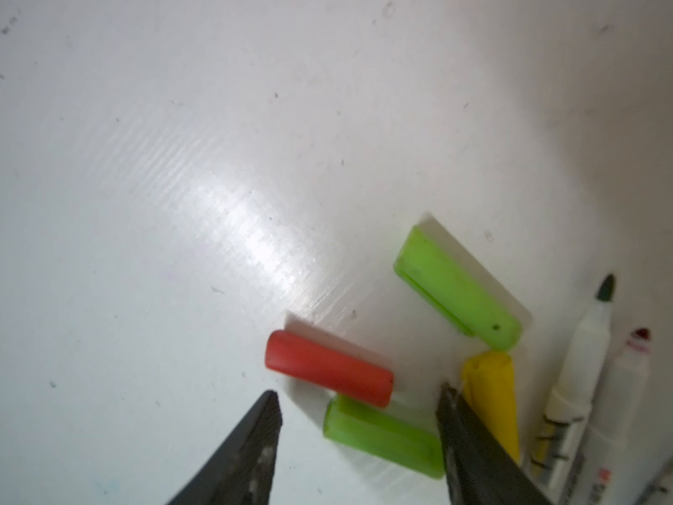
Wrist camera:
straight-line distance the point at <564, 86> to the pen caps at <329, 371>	3.9 inches
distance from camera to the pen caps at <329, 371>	3.6 inches
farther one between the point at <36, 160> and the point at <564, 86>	the point at <36, 160>
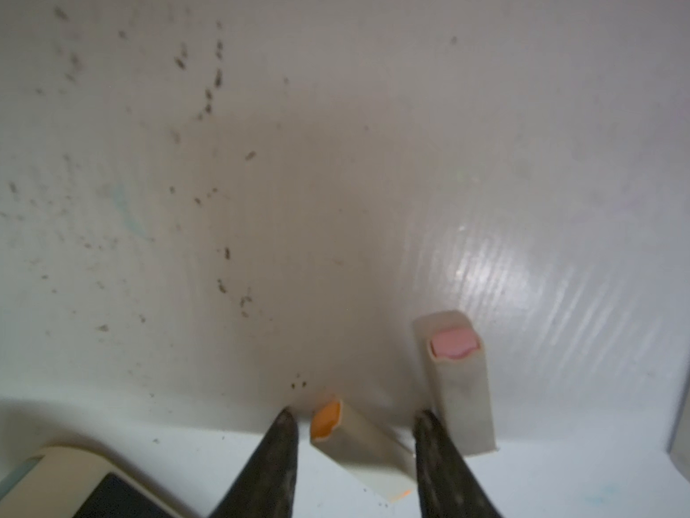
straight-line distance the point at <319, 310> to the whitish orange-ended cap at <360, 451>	1.8 inches
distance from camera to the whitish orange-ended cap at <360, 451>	3.6 inches
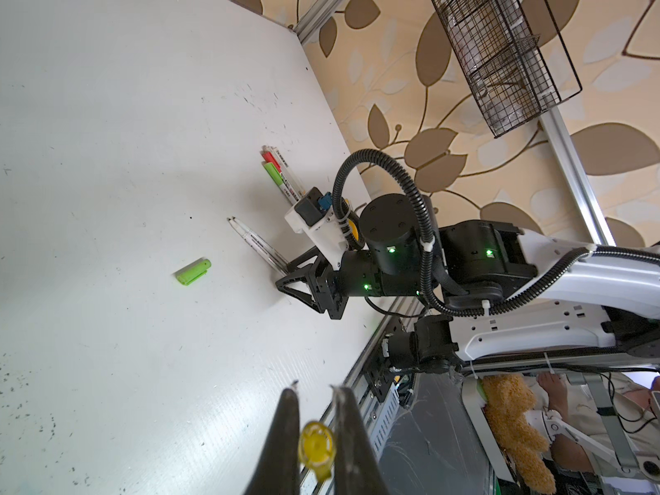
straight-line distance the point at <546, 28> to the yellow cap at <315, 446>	30.7 inches
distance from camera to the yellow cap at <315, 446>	3.4 inches
